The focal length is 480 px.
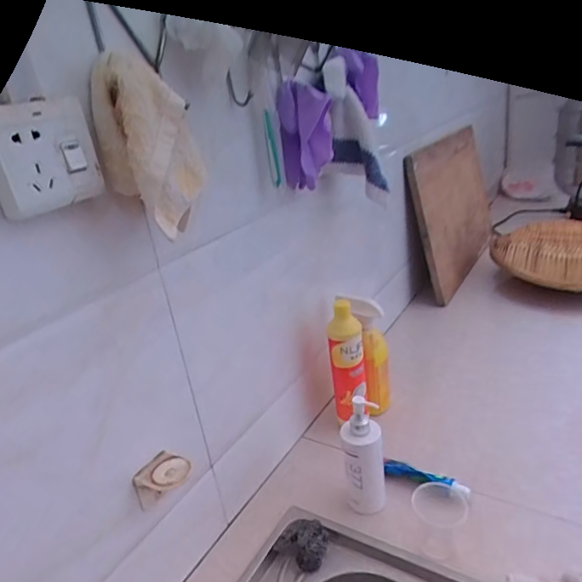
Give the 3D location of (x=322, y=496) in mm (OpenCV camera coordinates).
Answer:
(50, 323, 755)

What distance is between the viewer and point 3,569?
421 mm

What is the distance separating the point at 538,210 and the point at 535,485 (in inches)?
62.23

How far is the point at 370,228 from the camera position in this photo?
1046 mm

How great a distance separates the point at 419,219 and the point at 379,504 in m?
0.72

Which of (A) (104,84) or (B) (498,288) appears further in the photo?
(B) (498,288)

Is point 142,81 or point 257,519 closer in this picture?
point 142,81

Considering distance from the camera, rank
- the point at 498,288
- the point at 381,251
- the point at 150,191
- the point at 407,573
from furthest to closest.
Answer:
the point at 498,288 > the point at 381,251 > the point at 407,573 > the point at 150,191

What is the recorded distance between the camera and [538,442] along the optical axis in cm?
79.7

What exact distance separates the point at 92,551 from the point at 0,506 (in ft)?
0.38

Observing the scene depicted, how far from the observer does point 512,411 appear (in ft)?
2.87

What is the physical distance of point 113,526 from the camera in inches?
20.56

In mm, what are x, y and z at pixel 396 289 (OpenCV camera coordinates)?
(278, -3, 1260)

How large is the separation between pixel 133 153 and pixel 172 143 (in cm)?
4.4

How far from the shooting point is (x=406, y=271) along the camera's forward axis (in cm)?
122.4

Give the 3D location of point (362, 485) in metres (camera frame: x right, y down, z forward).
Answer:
(0.101, 0.274, 0.676)

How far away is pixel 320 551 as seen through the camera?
635 mm

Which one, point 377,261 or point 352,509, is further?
point 377,261

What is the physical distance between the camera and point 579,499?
68.0 cm

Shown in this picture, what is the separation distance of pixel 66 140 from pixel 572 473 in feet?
2.64

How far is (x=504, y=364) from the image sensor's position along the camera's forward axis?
1.04 metres

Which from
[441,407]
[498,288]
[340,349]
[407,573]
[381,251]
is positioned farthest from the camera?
[498,288]

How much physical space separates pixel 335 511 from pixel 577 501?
342mm
